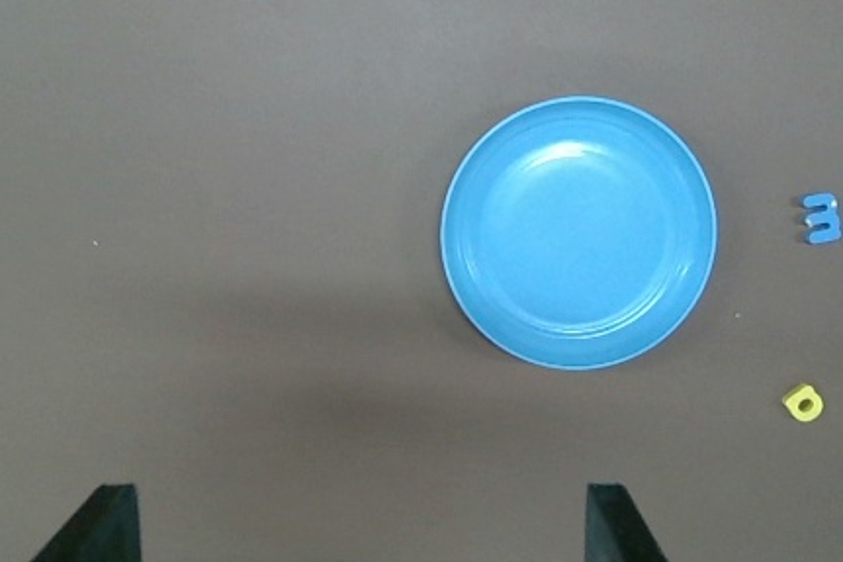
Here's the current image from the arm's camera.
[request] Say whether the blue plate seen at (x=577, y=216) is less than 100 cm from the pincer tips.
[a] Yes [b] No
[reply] a
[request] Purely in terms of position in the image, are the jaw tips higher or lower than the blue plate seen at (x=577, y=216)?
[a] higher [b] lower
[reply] b
